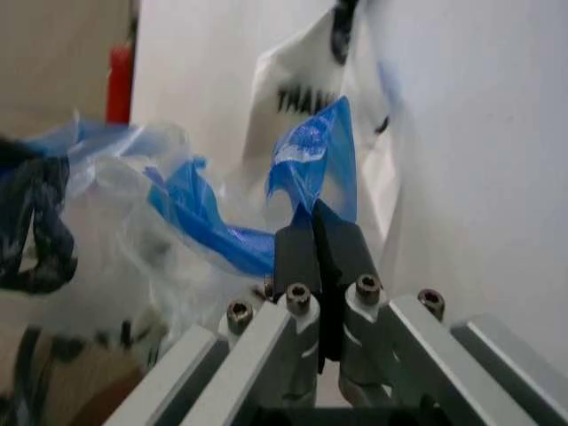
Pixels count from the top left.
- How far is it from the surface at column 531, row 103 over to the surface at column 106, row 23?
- About 243.3 cm.
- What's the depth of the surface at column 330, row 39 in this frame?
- About 46.6 cm.
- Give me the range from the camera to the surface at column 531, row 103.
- About 31.4 cm.
